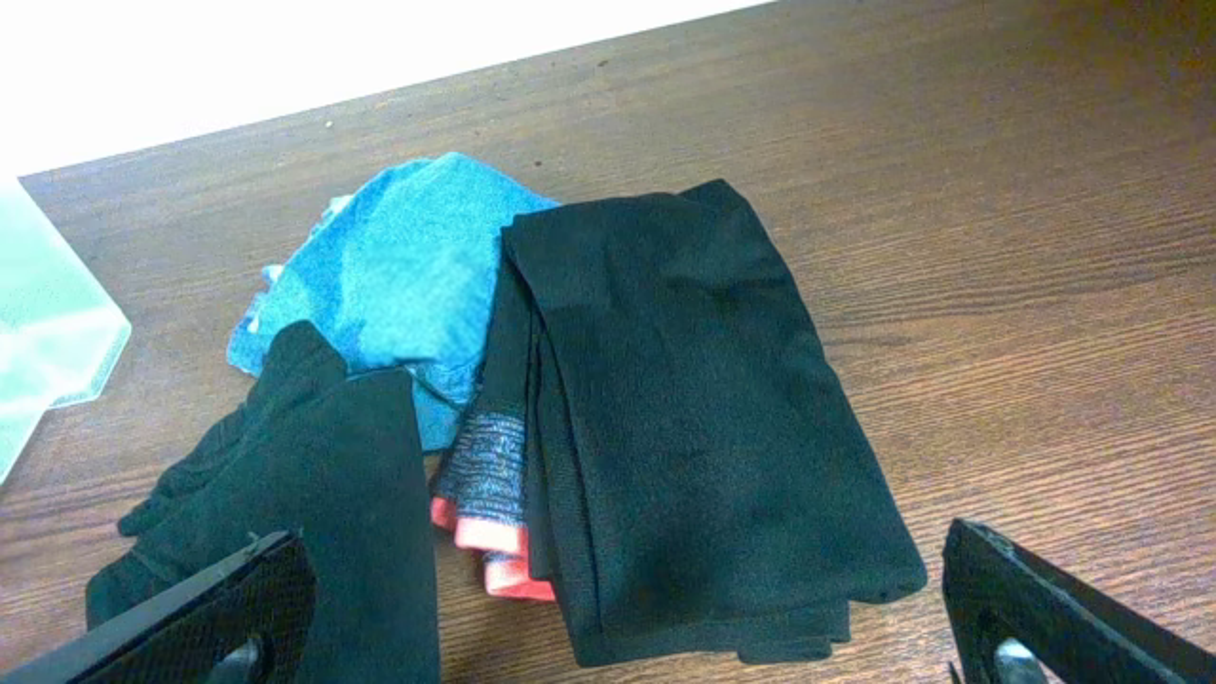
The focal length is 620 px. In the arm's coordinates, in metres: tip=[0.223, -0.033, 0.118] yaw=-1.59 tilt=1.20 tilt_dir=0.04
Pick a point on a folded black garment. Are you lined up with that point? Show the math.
Folded black garment: pixel (686, 398)
Going straight down, the gripper lands: below the picture
Gap right in the picture: about 0.018 m
Gap up in the picture: about 0.088 m
Picture right, in the arm's axes = (cos(yaw), sin(yaw)) = (cos(-1.59), sin(-1.59)) = (-0.019, -1.000)
Picture up, in the arm's axes = (-sin(yaw), cos(yaw)) = (1.000, -0.019)
Move = gap right * picture right + gap up * picture up = 0.018 * (-0.019, -1.000) + 0.088 * (1.000, -0.019) = (0.088, -0.020) m
New position = tip + move = (0.223, -0.033) + (0.088, -0.020) = (0.311, -0.053) m
Distance to move = sqrt(0.088^2 + (-0.020)^2) = 0.090 m
Lined up (within 0.02 m)? 0.090 >= 0.02, so no
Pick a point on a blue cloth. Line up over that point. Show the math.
Blue cloth: pixel (411, 276)
Going straight down, the gripper lands: below the picture
Gap right in the picture: about -0.099 m
Gap up in the picture: about 0.174 m
Picture right, in the arm's axes = (cos(yaw), sin(yaw)) = (cos(-1.59), sin(-1.59)) = (-0.019, -1.000)
Picture up, in the arm's axes = (-sin(yaw), cos(yaw)) = (1.000, -0.019)
Move = gap right * picture right + gap up * picture up = -0.099 * (-0.019, -1.000) + 0.174 * (1.000, -0.019) = (0.176, 0.096) m
New position = tip + move = (0.223, -0.033) + (0.176, 0.096) = (0.399, 0.063) m
Distance to move = sqrt(0.176^2 + 0.096^2) = 0.200 m
Lined up before moving (within 0.02 m)? 0.200 >= 0.02, so no
